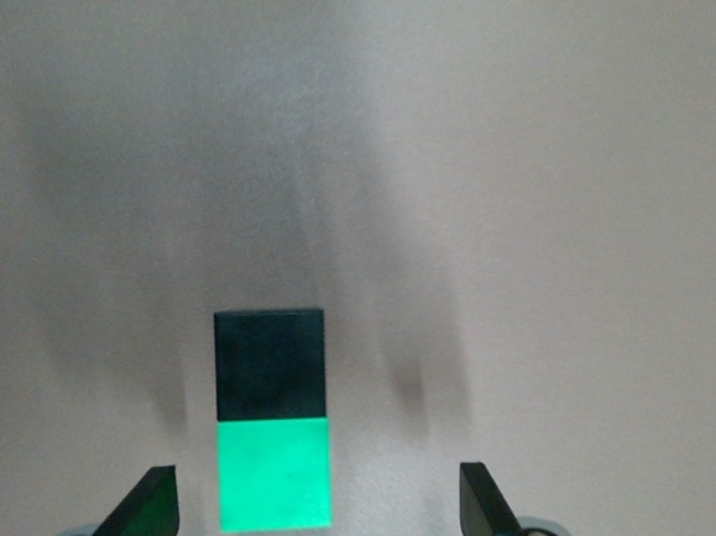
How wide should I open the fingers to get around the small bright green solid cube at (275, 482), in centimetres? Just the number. 3.3
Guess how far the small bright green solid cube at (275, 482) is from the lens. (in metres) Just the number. 0.144
